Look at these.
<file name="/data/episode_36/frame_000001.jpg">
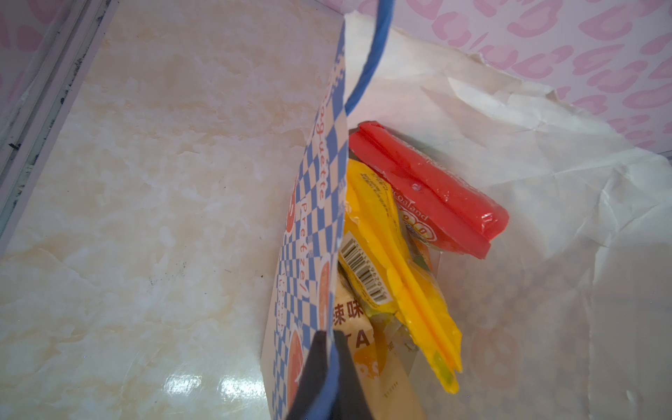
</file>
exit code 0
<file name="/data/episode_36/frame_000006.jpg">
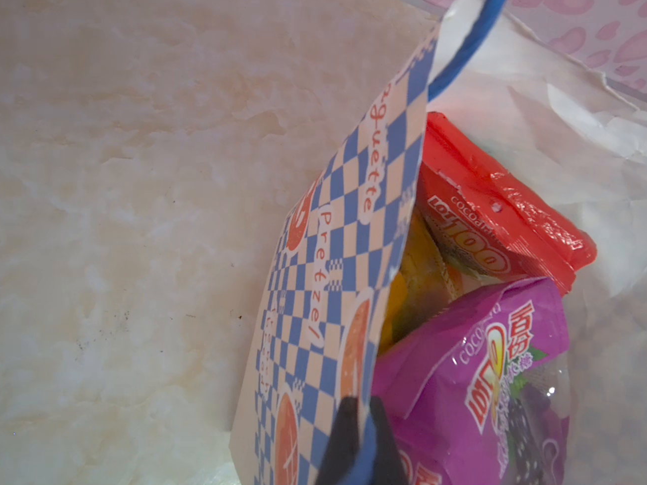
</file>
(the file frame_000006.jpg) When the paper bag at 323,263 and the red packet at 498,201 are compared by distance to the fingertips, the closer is the paper bag.
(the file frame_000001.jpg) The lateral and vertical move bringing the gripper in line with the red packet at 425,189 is 8 cm right and 2 cm up.
